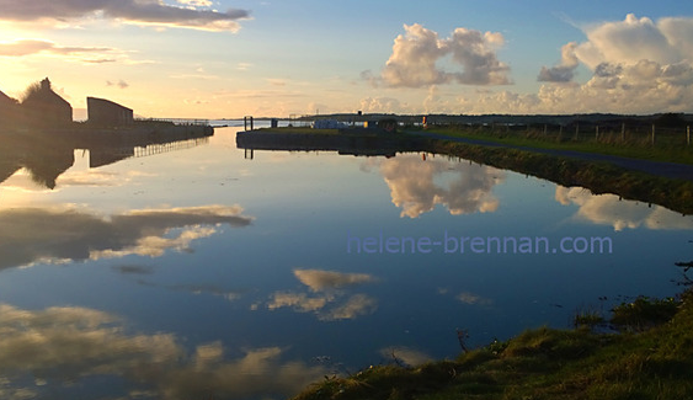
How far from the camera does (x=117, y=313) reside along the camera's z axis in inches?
423

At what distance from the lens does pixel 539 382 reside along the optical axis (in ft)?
22.5

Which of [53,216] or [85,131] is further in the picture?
[85,131]

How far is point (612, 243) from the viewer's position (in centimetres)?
1675

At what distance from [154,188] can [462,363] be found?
23667 millimetres

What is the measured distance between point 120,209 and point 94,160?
1109 inches

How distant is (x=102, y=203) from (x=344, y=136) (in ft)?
150

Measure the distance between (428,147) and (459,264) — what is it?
160 ft

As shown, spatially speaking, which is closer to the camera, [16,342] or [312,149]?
[16,342]

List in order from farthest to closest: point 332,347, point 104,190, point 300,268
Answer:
point 104,190 > point 300,268 > point 332,347

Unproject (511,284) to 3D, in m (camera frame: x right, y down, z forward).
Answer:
(3.20, 1.66, 12.76)

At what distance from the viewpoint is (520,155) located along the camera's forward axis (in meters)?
40.5

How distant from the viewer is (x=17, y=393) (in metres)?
7.70

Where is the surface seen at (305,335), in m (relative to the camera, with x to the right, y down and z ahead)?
(-0.62, 2.05, 9.72)

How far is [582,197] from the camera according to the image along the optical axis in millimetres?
25831

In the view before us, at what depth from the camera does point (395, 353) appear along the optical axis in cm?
894

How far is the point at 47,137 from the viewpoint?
7259 centimetres

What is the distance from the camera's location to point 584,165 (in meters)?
31.7

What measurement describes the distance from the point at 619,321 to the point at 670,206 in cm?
1427

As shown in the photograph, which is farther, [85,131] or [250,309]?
[85,131]

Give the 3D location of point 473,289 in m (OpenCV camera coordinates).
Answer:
(2.39, 1.70, 12.35)

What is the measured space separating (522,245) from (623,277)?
11.8ft

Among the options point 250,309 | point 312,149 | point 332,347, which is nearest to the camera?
point 332,347
